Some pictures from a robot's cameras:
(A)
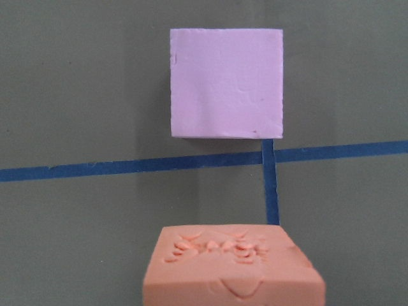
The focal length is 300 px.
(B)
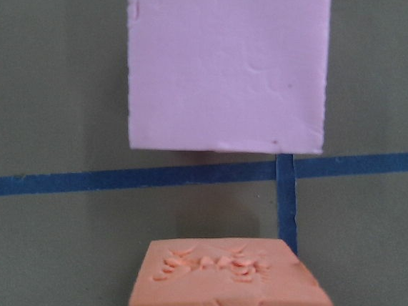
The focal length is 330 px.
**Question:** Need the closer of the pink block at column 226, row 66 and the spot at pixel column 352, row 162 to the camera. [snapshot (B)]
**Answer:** The pink block at column 226, row 66 is in front.

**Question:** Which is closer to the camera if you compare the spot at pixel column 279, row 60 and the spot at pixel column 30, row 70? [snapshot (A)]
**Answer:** Looks like the spot at pixel column 279, row 60.

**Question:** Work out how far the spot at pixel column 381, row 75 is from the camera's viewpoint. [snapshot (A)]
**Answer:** Somewhere near 222 millimetres.

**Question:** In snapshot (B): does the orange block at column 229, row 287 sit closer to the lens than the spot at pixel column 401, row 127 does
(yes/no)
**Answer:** yes

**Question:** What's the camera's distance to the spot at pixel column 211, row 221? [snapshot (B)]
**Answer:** It's about 169 millimetres away.

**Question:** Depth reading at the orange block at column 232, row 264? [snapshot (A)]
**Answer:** I'd say 115 millimetres.

